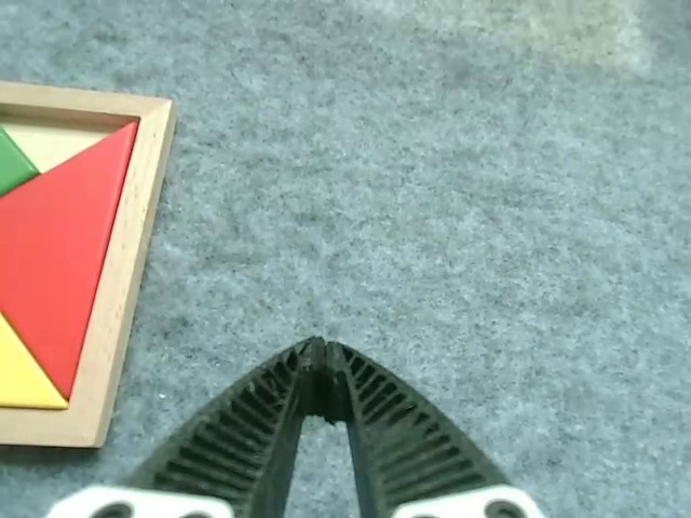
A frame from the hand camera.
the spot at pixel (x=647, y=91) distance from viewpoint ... 224 mm.
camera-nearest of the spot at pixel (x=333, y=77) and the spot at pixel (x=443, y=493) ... The spot at pixel (x=443, y=493).
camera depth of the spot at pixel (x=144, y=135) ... 174 mm.
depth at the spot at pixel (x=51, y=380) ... 141 mm.
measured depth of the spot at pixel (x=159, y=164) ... 172 mm.
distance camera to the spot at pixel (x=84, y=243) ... 157 mm.
